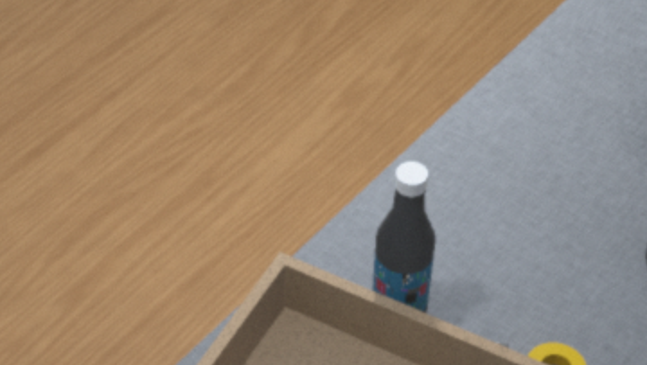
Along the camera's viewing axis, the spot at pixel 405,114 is 277 cm out.
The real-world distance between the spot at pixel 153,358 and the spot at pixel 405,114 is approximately 78 cm.
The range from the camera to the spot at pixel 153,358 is 234 cm.
